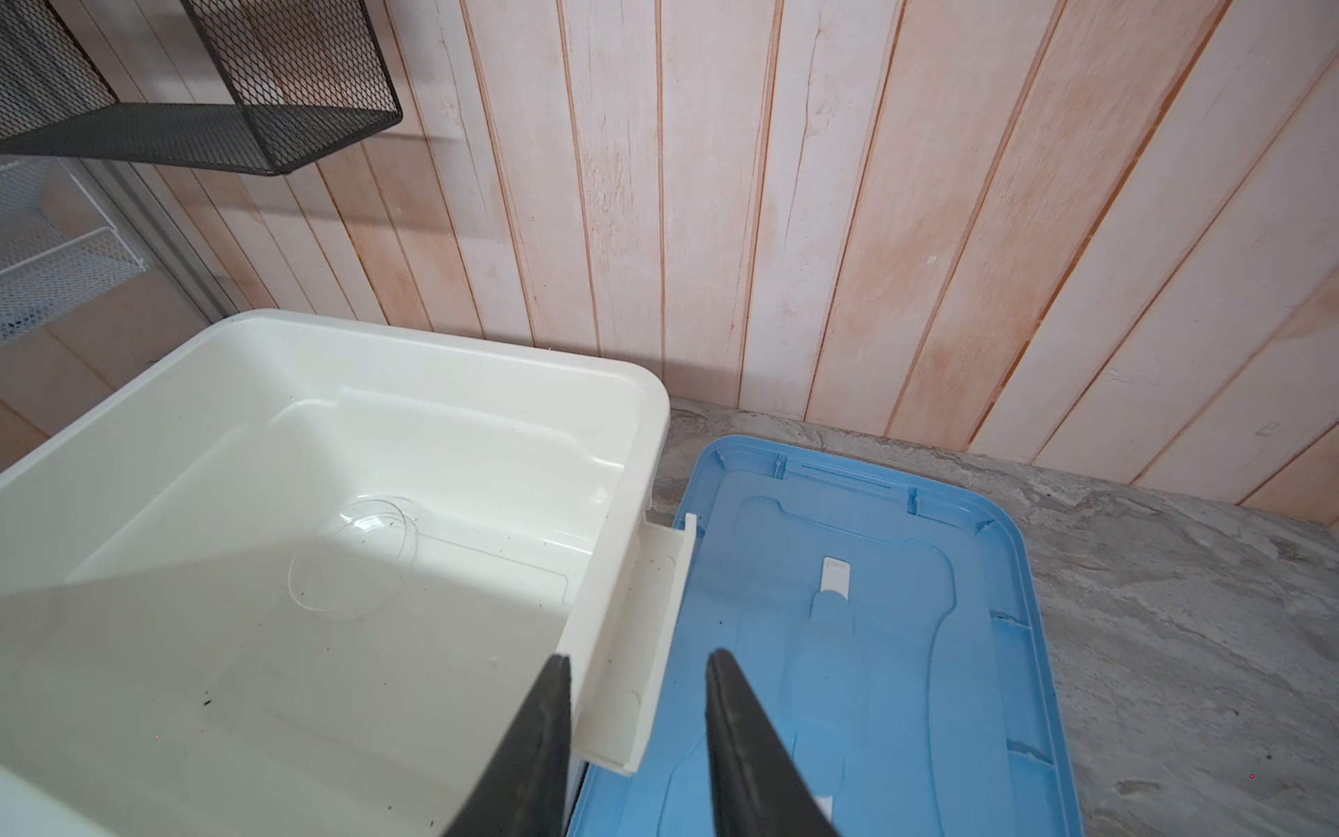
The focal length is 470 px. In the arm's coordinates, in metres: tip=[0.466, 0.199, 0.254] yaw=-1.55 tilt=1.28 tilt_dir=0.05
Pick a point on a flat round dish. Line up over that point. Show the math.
Flat round dish: at (350, 556)
Spot straight below the gripper: below the image
Gap right in the image: about -0.252 m
Gap up in the image: about 0.172 m
Image right, in the arm's axes = (cos(yaw), sin(yaw)) = (cos(-1.55), sin(-1.55)) = (0.021, -1.000)
Image up, in the arm's axes = (-sin(yaw), cos(yaw)) = (1.000, 0.021)
Move = gap right * image right + gap up * image up = -0.252 * (0.021, -1.000) + 0.172 * (1.000, 0.021) = (0.167, 0.256) m
New position = tip + move = (0.466, 0.199) + (0.167, 0.256) = (0.633, 0.455) m
Distance to move = sqrt(0.167^2 + 0.256^2) = 0.306 m
Lined up before the move (within 0.02 m)? 0.306 >= 0.02, so no
